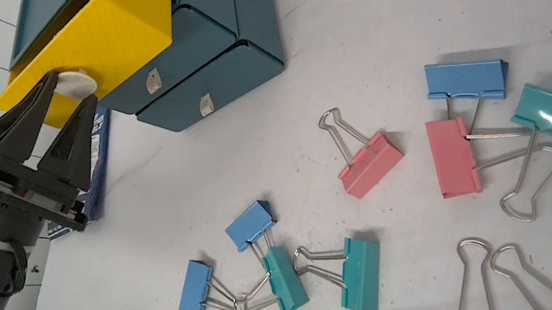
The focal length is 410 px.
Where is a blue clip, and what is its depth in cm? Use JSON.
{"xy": [253, 222], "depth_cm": 40.5}
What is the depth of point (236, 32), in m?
0.385
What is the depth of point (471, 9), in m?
0.319
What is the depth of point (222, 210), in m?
0.457
